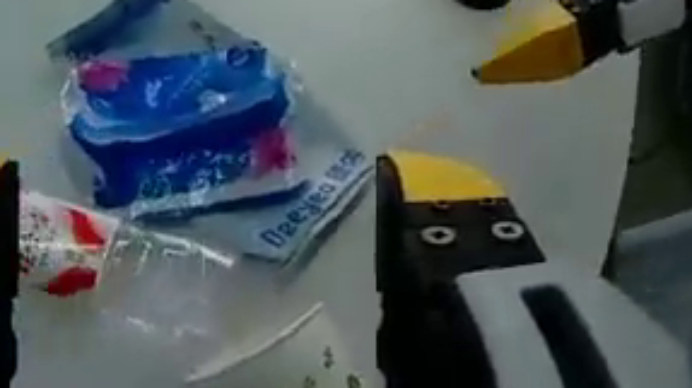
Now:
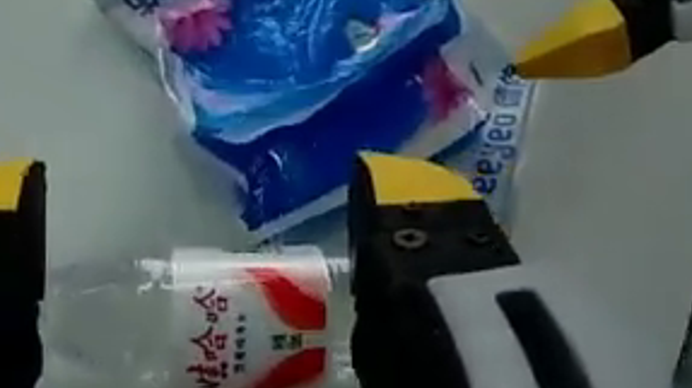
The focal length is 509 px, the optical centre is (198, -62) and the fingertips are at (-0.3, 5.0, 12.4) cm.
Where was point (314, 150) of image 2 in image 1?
[151, 166]
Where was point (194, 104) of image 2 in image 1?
[77, 117]
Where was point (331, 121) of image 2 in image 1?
[169, 151]
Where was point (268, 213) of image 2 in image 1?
[112, 199]
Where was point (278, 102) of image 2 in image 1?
[134, 127]
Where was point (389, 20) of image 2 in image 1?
[234, 93]
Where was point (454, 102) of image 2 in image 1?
[279, 164]
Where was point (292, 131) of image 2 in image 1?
[137, 147]
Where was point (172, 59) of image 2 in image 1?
[77, 91]
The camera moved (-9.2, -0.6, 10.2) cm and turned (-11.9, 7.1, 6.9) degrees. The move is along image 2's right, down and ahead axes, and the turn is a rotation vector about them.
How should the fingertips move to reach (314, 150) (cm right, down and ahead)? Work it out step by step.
Same point in image 1: (151, 166)
Lens distortion: large, but it has little effect on this depth
With the camera's turn undone = (151, 166) rotated by (11.9, -7.1, -6.9) degrees = (112, 58)
Disparity in x = 112 − 314 = -202 px
Pixels from centre = 112 − 198 = -86 px
Depth = (focal length × move right − pixels from centre × move ahead) / disparity = (509 × (-9.2) − (-86) × 10.2) / (-202) = (-4682.8 − (-877.2)) / (-202) = -3805.6 / (-202) = 18.8 cm
Right of the camera ≈ 4.7 cm
Down from the camera ≈ 8.5 cm
Offset = (right, down, depth) − fingertips = (4.7, 8.5, 18.8) − (-0.3, 5.0, 12.4) = (5.0, 3.5, 6.4) cm
Between the fingers? no
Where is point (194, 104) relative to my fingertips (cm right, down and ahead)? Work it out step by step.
Same point in image 1: (77, 117)
Lens distortion: large, but it has little effect on this depth
With the camera's turn undone = (77, 117) rotated by (11.9, -7.1, -6.9) degrees = (32, 25)
Disparity in x = 32 − 194 = -162 px
Pixels from centre = 32 − 198 = -166 px
Depth = (focal length × move right − pixels from centre × move ahead) / disparity = (509 × (-9.2) − (-166) × 10.2) / (-162) = (-4682.8 − (-1693.2)) / (-162) = -2989.6 / (-162) = 18.5 cm
Right of the camera ≈ -0.2 cm
Down from the camera ≈ 6.3 cm
Offset = (right, down, depth) − fingertips = (-0.2, 6.3, 18.5) − (-0.3, 5.0, 12.4) = (0.1, 1.3, 6.1) cm
Between the fingers? no
